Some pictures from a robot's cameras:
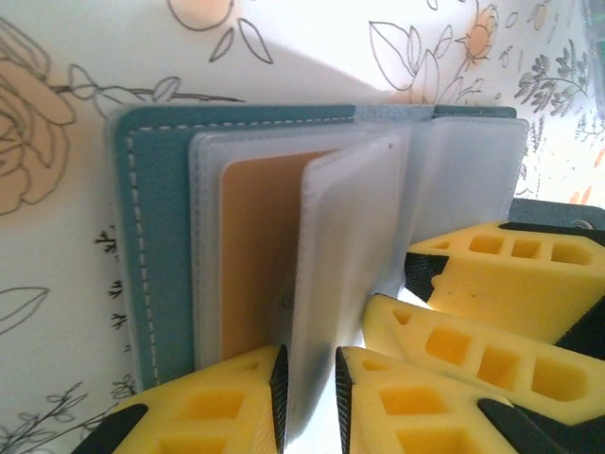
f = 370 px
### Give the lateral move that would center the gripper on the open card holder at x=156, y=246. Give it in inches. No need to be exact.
1 in to the left.

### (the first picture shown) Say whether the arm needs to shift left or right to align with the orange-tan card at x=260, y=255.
Left.

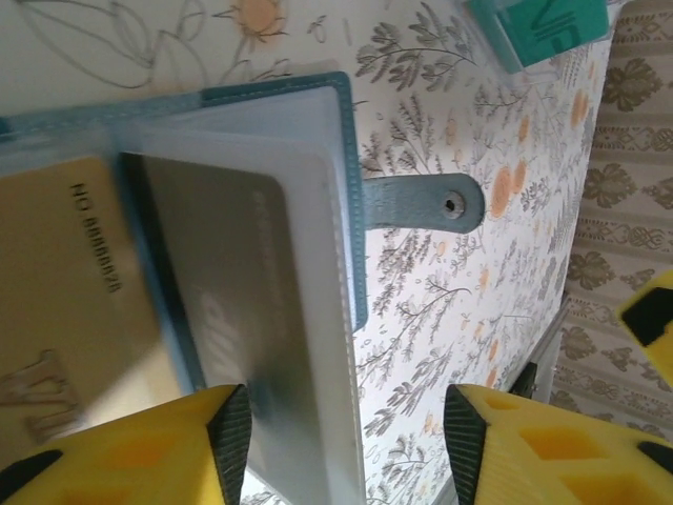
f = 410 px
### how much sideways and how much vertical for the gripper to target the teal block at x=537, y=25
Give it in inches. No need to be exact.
4 in to the right and 3 in up.

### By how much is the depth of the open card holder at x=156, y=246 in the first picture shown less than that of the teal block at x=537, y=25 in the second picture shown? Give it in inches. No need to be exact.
6 in.

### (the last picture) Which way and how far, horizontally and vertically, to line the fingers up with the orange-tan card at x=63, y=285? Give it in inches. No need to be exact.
2 in to the left and 1 in up.

